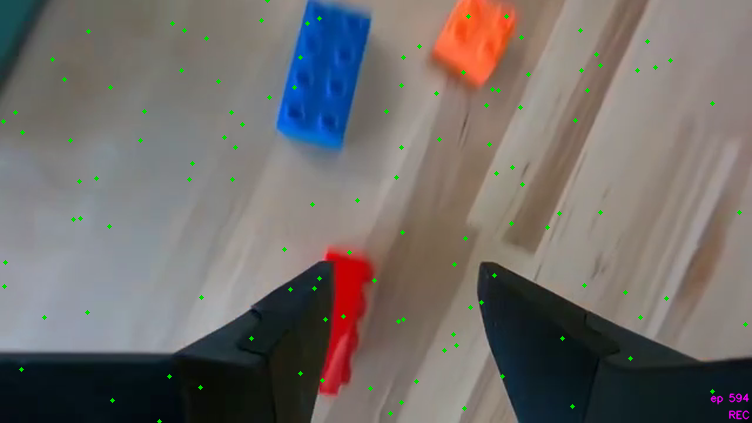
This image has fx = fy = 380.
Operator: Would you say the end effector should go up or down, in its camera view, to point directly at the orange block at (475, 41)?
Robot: Move up in the image.
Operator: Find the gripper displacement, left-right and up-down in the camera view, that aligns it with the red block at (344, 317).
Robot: Go 1.0 inches left and 1.9 inches down.
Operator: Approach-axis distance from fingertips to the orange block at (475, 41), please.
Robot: Close to 4.1 inches.
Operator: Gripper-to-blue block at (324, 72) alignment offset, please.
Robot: Adjust 1.4 inches left and 2.3 inches up.
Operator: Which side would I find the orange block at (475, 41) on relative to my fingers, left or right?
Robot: Right, as far as I can tell.
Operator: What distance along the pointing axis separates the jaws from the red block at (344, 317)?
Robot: The red block at (344, 317): 2.0 inches.
